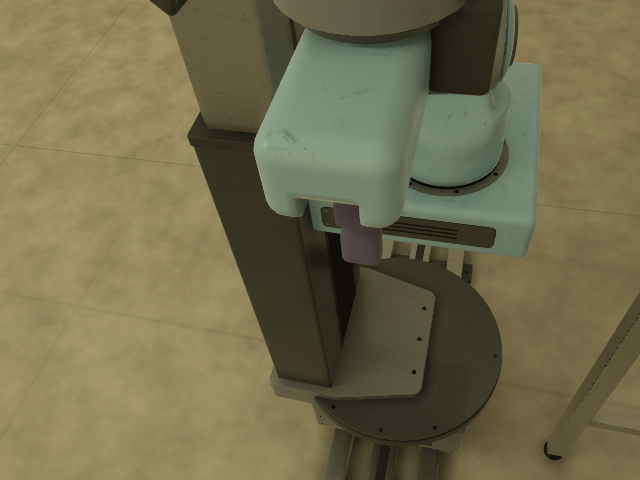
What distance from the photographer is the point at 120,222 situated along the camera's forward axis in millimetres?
1866

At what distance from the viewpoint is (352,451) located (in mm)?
1346

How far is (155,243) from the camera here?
1797 mm

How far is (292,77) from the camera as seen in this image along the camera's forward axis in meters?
0.174

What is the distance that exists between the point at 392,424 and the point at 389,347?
15.9 cm

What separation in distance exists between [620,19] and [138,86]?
6.351 feet

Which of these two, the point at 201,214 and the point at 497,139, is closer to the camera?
the point at 497,139

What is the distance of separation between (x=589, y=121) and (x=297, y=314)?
1465 mm

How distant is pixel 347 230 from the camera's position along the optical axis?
23.2 cm

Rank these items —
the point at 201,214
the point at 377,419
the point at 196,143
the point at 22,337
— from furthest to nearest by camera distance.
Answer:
1. the point at 201,214
2. the point at 22,337
3. the point at 377,419
4. the point at 196,143

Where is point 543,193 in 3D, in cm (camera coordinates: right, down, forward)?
(68.7, -14.3, 176.6)

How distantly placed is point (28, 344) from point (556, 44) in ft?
6.919

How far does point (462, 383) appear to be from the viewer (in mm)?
1161

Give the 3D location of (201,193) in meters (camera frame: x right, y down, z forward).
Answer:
(-0.394, -0.155, 1.911)

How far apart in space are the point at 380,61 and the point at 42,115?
2401 mm

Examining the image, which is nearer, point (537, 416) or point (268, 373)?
point (537, 416)

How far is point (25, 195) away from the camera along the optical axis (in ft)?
6.524

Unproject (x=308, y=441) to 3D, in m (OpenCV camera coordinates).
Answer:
(-0.027, 0.481, 1.370)

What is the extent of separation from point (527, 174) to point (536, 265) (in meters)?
0.945

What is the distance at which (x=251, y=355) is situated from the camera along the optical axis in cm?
152.5

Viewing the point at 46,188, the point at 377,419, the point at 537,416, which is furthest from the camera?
the point at 46,188

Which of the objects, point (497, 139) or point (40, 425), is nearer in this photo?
point (497, 139)

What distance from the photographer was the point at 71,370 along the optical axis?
61.06 inches
